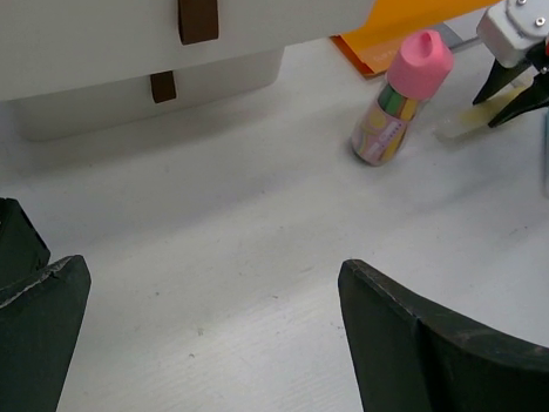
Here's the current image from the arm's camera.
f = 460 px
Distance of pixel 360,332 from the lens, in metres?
Approximately 0.129 metres.

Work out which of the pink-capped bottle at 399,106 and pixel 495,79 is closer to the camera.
The pink-capped bottle at 399,106.

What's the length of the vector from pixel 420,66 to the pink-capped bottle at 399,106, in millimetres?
Approximately 42 millimetres.

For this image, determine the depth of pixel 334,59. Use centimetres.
Approximately 52.3 centimetres.

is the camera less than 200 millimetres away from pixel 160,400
No.

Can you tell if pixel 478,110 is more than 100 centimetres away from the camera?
No.

